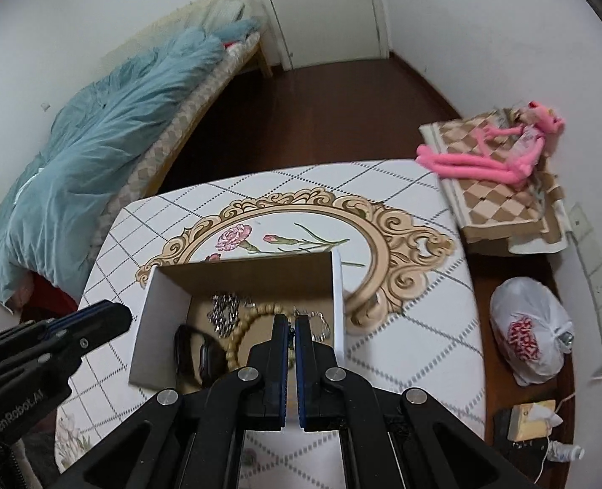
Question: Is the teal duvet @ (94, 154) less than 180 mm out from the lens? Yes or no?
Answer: No.

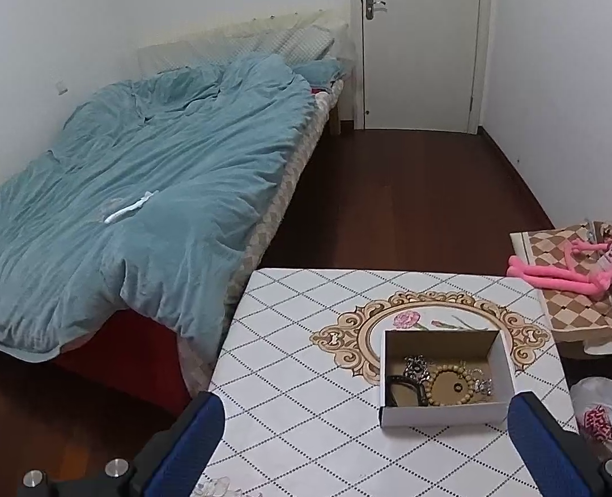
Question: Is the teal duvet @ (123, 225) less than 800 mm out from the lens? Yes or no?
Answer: Yes.

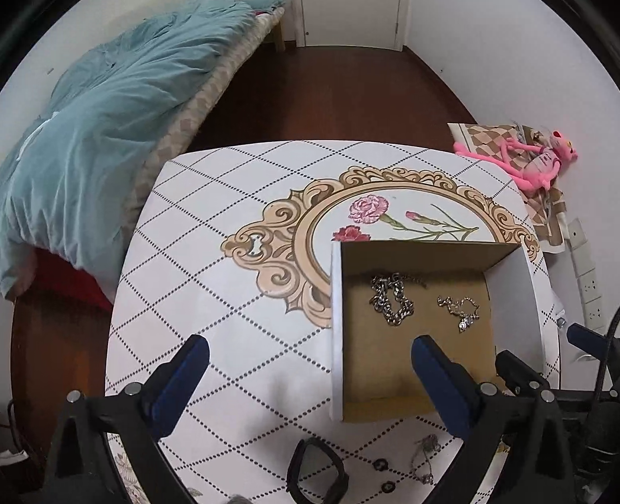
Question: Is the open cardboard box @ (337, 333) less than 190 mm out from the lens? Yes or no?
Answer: Yes.

